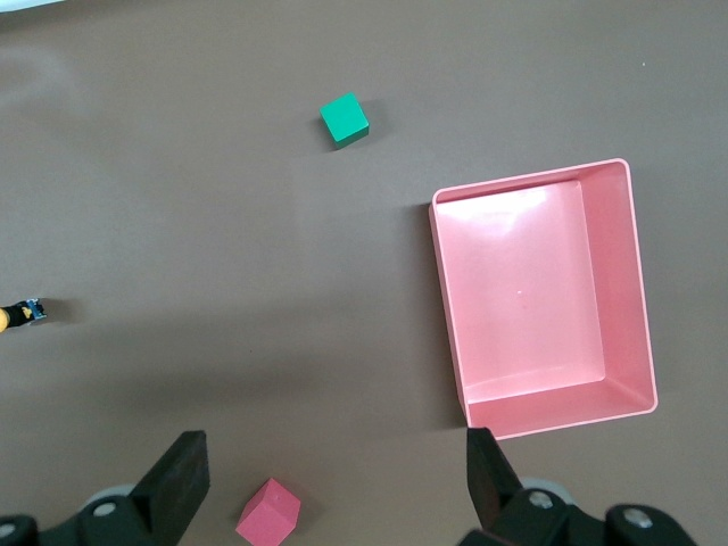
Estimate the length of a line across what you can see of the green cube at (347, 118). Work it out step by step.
Real size ≈ 4.8 cm
Opposite edges: (329, 128), (363, 111)
Apparent size = √((363 − 329)² + (128 − 111)²) = 38 px
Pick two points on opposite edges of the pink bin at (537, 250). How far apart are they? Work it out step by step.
Real size ≈ 24.8 cm
Opposite edges: (446, 316), (642, 285)
Apparent size = √((642 − 446)² + (316 − 285)²) = 198 px
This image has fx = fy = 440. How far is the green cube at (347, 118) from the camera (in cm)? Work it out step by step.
Distance from the camera = focal length × real size ÷ apparent size = 440 × 4.8 ÷ 38 = 55.6 cm
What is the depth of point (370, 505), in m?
0.66
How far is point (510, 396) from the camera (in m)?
0.65
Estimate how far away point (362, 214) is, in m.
0.62
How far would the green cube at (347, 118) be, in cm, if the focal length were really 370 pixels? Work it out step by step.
Distance from the camera = focal length × real size ÷ apparent size = 370 × 4.8 ÷ 38 = 46.7 cm
